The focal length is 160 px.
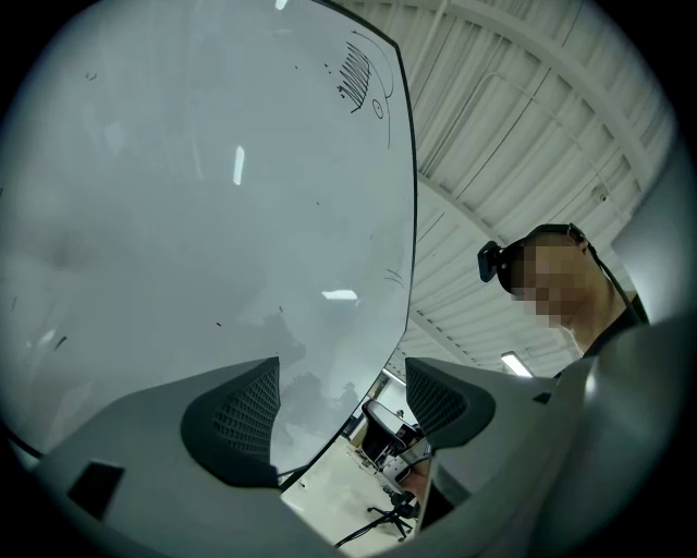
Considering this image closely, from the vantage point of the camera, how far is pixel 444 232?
61.44 inches

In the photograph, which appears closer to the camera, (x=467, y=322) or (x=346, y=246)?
(x=346, y=246)

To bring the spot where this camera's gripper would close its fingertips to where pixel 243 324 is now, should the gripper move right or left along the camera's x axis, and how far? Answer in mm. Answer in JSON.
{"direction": "left", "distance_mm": 116}

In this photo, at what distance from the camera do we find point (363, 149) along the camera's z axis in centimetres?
21.5

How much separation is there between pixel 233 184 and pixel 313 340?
0.236 meters

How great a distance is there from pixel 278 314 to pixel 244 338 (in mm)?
47

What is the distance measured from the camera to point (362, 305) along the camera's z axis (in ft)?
1.176

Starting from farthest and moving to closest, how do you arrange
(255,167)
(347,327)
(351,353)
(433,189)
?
(433,189) → (351,353) → (347,327) → (255,167)

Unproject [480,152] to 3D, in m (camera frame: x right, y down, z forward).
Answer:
(1.065, -0.973, 0.897)

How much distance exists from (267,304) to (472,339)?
313.2cm

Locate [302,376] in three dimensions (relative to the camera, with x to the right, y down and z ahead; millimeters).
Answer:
(-79, 182, 260)

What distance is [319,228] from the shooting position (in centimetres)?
20.0

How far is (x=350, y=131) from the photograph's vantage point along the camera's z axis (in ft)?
0.602

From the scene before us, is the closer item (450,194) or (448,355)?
(450,194)

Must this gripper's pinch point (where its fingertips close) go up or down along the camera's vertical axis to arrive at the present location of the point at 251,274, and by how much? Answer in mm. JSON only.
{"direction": "up", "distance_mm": 54}

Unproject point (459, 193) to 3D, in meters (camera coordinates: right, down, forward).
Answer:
(1.020, -0.736, 1.228)

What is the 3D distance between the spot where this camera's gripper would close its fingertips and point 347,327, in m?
0.235

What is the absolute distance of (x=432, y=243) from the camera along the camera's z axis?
1731 millimetres

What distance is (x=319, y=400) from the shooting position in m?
0.346

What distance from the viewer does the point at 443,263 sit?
5.883ft

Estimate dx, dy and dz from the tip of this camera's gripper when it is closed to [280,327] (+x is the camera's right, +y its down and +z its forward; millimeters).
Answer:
(-91, 14, 84)

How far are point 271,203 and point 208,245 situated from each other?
0.069 m

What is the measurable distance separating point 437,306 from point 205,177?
8.941 ft

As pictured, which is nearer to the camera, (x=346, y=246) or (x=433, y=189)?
(x=346, y=246)

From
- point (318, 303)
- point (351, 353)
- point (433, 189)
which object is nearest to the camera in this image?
point (318, 303)

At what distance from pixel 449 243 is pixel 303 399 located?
6.162 ft

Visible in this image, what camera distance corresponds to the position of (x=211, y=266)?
11.5 cm
